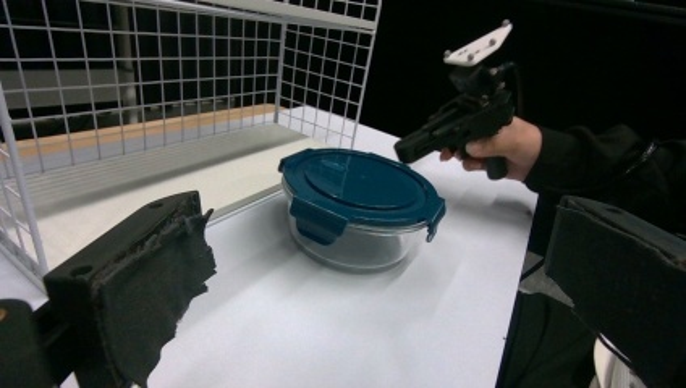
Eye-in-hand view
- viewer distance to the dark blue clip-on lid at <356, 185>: 31.3 centimeters
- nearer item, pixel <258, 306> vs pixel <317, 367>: pixel <317, 367>
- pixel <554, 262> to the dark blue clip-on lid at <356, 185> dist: 22.9 centimeters
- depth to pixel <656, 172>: 39.3 centimeters
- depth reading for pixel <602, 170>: 40.6 centimeters
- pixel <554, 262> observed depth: 9.0 centimeters
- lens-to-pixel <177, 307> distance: 7.5 centimeters
